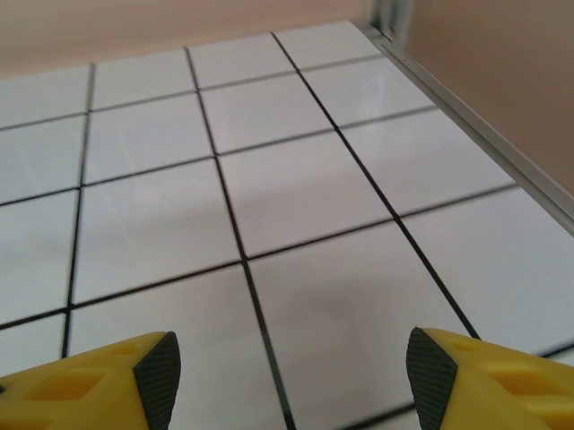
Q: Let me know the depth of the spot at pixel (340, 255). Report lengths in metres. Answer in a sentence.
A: The spot at pixel (340, 255) sits 0.212 m from the camera.
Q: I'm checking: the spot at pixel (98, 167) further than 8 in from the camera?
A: Yes
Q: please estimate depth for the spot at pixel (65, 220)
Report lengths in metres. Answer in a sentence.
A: Looking through the camera, the spot at pixel (65, 220) is about 0.236 m away.
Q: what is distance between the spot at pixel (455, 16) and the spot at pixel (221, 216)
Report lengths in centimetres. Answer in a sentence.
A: As the crow flies, the spot at pixel (455, 16) to the spot at pixel (221, 216) is 32.7 cm.
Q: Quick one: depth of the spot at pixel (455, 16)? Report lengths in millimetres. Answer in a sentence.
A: The spot at pixel (455, 16) appears at a camera distance of 363 mm.
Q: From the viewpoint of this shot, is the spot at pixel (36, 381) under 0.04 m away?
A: No
